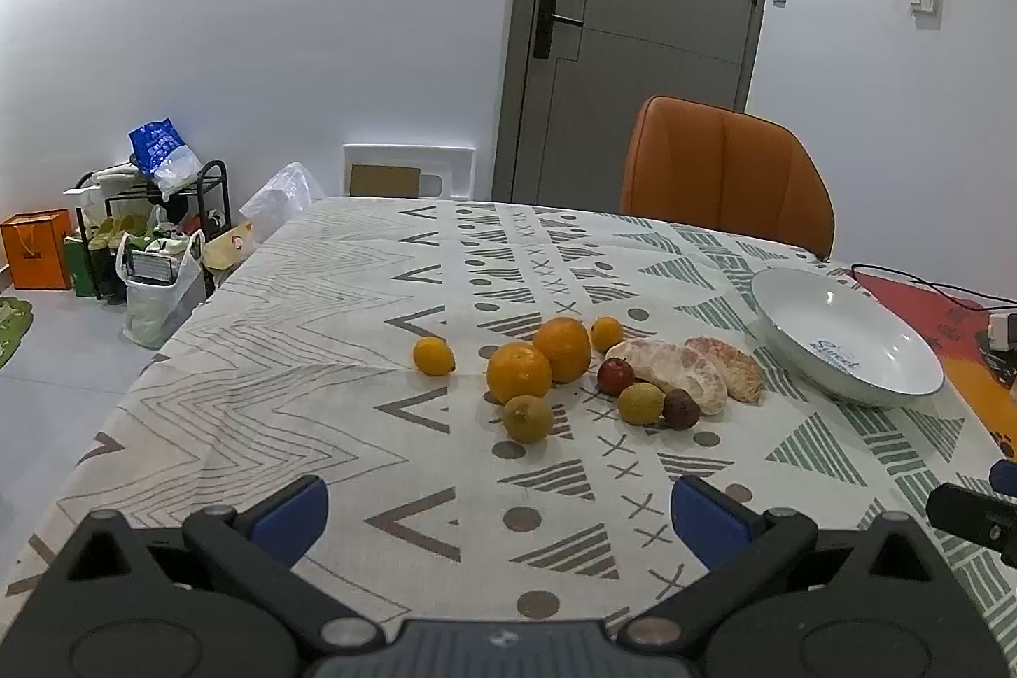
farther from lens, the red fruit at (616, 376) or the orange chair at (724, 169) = orange chair
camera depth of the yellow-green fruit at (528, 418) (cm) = 28
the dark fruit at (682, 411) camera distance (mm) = 305
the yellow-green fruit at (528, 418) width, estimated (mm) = 29
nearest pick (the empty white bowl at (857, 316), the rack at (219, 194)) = empty white bowl
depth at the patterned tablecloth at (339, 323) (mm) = 360
